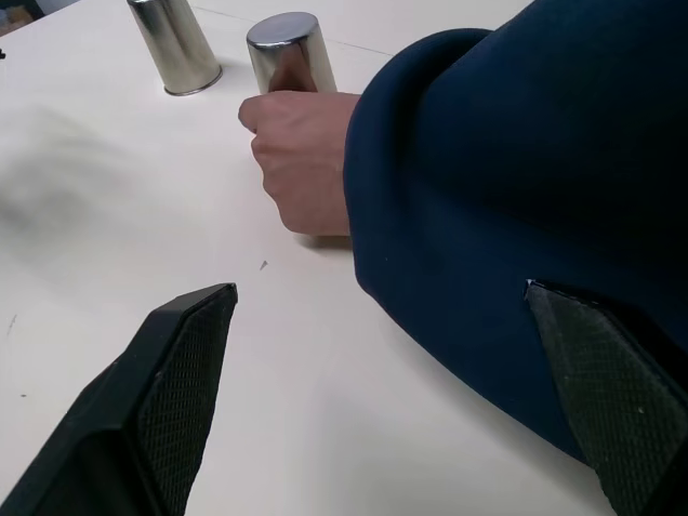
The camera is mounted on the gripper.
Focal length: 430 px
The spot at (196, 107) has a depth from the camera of 38.5 cm.
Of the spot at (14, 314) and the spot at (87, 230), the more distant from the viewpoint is the spot at (87, 230).
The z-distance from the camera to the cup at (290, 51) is 26.3 cm.
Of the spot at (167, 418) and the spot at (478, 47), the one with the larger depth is the spot at (478, 47).
